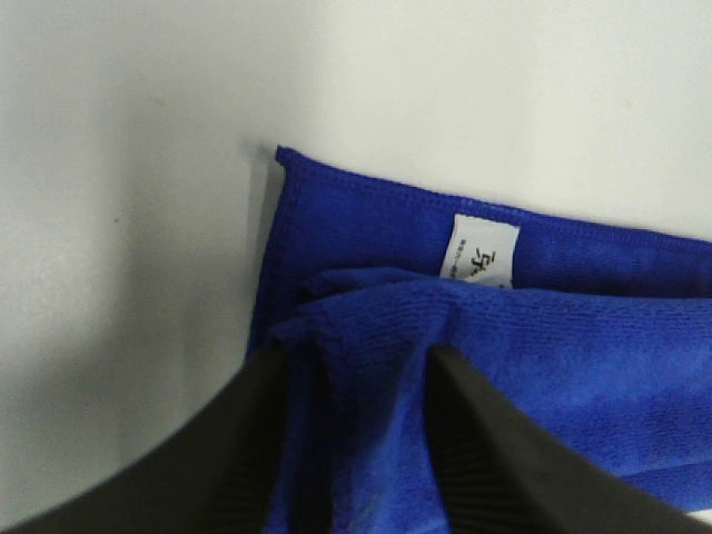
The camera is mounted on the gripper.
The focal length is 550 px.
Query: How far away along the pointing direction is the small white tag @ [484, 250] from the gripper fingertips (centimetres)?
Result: Something like 5.5 cm.
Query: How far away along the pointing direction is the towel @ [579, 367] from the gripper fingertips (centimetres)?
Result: Something like 3.6 cm.
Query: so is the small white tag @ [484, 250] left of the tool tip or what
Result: no
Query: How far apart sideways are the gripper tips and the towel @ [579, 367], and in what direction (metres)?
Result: That's 0.067 m to the right.
